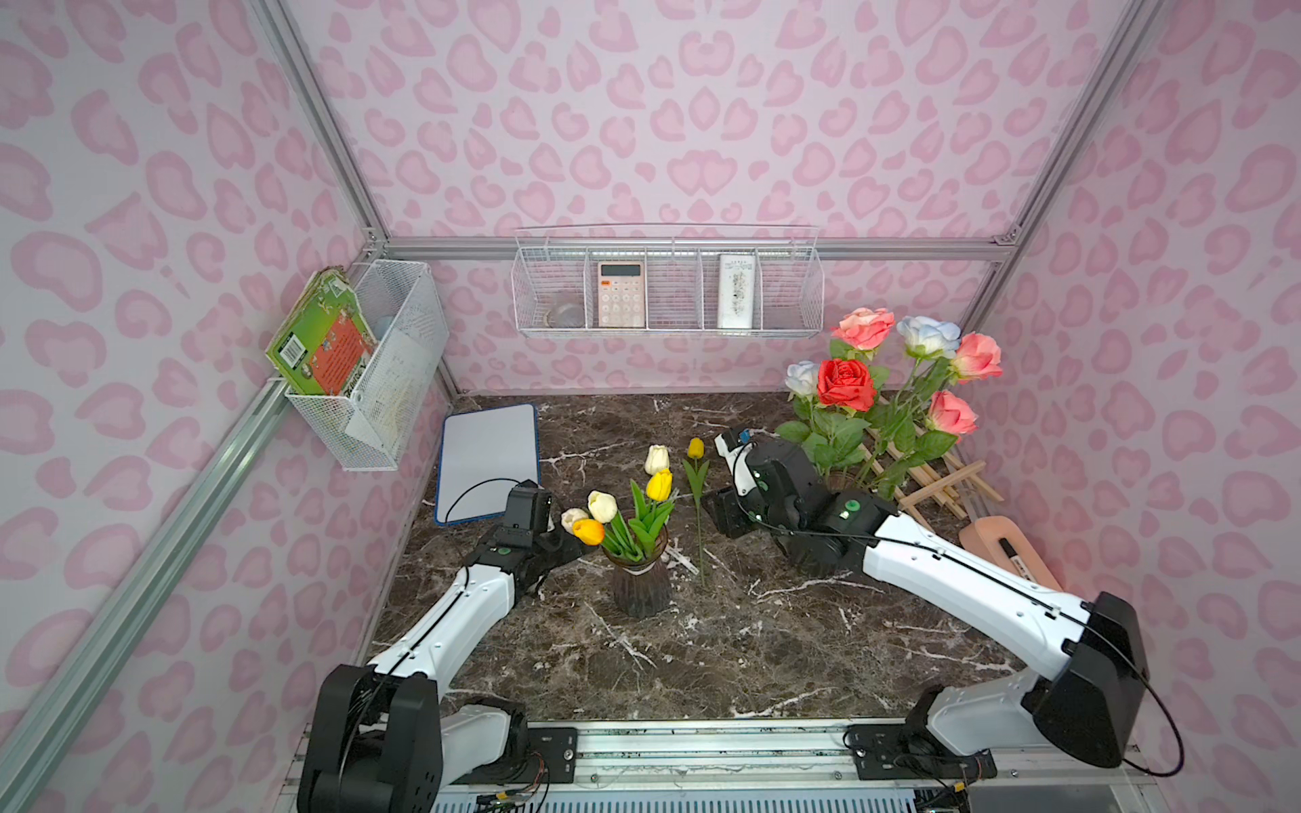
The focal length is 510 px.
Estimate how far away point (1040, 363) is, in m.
0.945
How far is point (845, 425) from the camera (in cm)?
73.3
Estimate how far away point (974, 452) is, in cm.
114.2
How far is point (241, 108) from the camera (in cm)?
67.4
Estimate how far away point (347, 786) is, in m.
0.408
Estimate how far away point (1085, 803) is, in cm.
71.0
